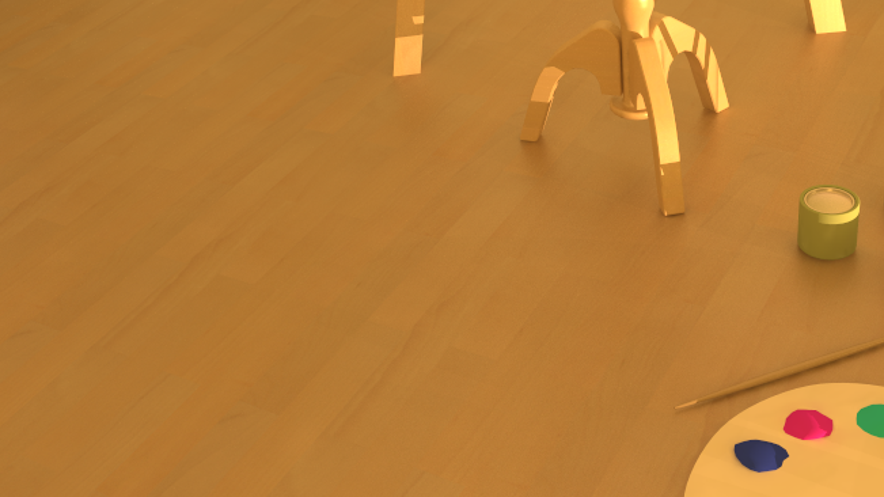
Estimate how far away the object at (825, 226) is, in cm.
158.8
